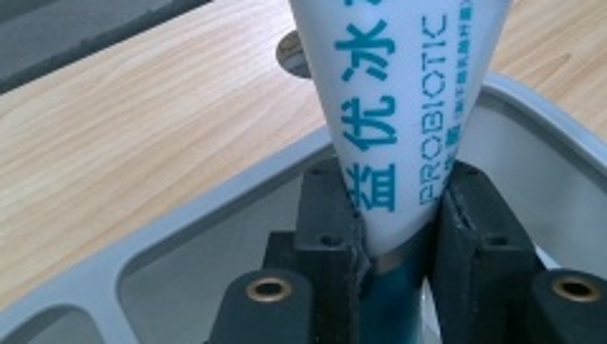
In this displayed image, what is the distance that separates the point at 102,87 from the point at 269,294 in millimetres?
276

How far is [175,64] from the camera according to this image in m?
0.33

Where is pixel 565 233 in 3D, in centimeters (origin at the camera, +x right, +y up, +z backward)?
(7.0, -1.6, -14.2)

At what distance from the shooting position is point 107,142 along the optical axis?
0.29m

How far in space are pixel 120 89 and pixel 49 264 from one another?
110mm

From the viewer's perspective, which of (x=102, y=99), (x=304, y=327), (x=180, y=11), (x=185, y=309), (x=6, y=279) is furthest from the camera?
(x=180, y=11)

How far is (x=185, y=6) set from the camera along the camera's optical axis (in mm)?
1351

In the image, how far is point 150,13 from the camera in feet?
4.40

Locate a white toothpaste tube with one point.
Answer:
[405, 59]

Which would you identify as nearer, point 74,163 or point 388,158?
point 388,158

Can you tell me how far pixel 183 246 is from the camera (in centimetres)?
12.6

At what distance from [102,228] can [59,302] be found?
0.15 meters

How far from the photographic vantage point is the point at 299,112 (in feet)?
0.97

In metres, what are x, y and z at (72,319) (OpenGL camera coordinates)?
(-0.047, -0.030, -0.115)

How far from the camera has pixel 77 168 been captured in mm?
282

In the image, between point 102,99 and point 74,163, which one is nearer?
point 74,163

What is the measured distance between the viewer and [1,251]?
25.4cm

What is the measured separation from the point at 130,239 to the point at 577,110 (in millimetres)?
254
